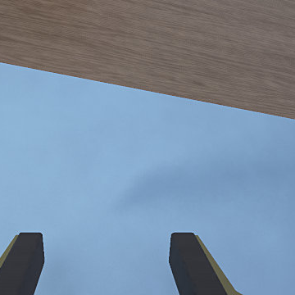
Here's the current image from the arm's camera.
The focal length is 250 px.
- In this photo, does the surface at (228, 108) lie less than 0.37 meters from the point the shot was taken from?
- Yes
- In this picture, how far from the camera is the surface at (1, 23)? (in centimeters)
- About 103.3 centimeters
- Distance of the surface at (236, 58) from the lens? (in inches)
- About 56.9 inches
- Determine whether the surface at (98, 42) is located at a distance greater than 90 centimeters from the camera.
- Yes
